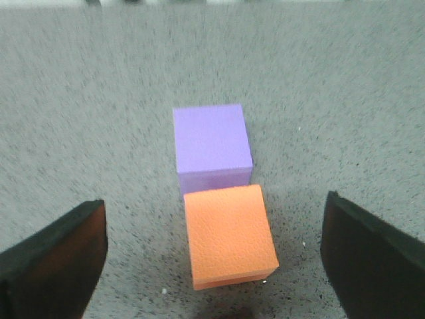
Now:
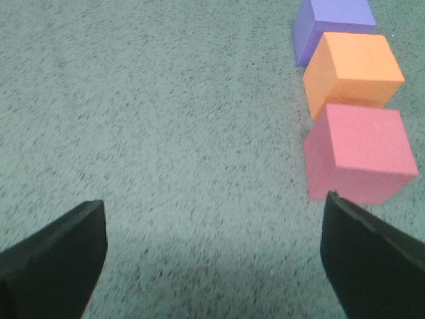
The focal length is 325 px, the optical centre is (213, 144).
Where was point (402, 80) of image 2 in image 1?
[275, 267]
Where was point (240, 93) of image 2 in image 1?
hidden
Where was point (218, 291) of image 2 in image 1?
out of view
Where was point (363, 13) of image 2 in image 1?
[238, 150]
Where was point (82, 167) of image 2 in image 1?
out of view
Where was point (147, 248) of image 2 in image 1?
out of view
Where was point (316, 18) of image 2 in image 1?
[177, 170]
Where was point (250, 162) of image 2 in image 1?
out of view
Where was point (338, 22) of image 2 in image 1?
[205, 171]
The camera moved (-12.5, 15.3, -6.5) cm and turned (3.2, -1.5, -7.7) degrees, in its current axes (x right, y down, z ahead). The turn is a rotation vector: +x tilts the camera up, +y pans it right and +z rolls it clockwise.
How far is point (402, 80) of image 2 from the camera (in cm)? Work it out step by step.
Match in image 1: (275, 267)
Lens distortion: small
With the camera's turn undone = (275, 267) rotated by (-3.2, 1.5, 7.7) degrees = (267, 297)
Parallax in y = 297 − 80 = 217 px
Pixels from centre = 297 − 144 = 153 px
Depth = (focal length × move down − pixels from centre × move ahead) / parallax = (325 × 15.3 − 153 × (-6.5)) / 217 = (4972.5 − (-994.5)) / 217 = 5967 / 217 = 27.5 cm
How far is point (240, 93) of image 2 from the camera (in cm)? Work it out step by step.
Match in image 1: hidden, so can't triangulate
Depth ≈ 33.7 cm
